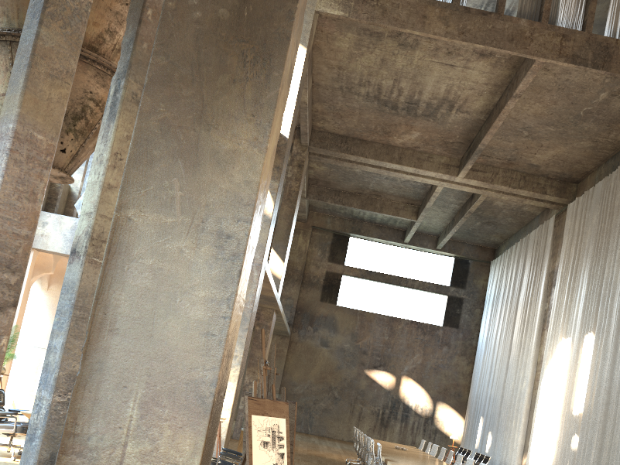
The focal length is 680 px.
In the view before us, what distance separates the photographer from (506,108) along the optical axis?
1575 centimetres

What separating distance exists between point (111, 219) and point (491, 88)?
458 inches

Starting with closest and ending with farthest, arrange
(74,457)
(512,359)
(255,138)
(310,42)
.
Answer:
(74,457) < (255,138) < (310,42) < (512,359)

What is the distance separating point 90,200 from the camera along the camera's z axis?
22.5ft

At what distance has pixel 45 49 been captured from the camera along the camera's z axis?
16.9ft

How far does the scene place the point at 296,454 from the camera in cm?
1765

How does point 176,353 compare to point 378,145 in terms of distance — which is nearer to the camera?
point 176,353

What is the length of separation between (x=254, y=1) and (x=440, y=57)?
10106 millimetres

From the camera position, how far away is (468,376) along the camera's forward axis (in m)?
28.4

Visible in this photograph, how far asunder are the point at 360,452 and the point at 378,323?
13.5m

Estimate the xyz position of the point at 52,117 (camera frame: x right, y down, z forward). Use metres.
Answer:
(-1.85, -0.80, 5.15)

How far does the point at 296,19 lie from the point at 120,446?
12.4 ft

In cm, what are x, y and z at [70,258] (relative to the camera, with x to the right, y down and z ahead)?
(-235, 27, 682)

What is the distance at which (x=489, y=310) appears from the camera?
27.2 m

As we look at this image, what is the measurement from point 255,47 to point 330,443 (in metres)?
20.8

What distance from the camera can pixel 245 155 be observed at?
5.72 m

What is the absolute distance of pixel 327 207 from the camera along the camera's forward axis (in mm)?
28661

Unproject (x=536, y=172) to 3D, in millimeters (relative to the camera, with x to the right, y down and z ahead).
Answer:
(6752, -1763, 20369)

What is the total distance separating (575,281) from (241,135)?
14.9m

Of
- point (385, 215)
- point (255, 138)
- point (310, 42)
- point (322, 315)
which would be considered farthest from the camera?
point (322, 315)

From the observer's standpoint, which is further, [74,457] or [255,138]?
[255,138]

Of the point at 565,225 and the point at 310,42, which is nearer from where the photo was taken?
the point at 310,42

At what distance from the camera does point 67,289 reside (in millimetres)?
6672
